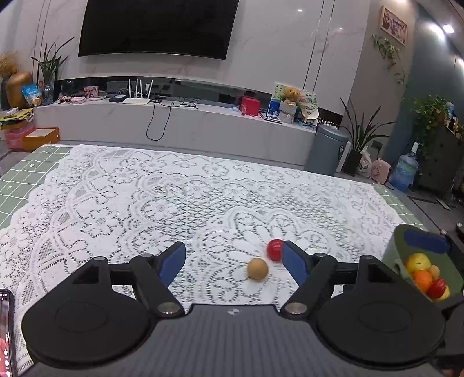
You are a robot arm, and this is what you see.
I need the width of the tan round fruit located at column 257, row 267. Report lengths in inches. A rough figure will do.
Just about 1 inch.

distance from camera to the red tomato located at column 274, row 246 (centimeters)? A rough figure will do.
About 28 centimeters.

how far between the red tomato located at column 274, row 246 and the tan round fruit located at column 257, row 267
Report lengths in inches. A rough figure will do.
Estimated: 2 inches.

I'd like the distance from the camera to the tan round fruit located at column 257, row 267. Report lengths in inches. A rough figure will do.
That's 10 inches.

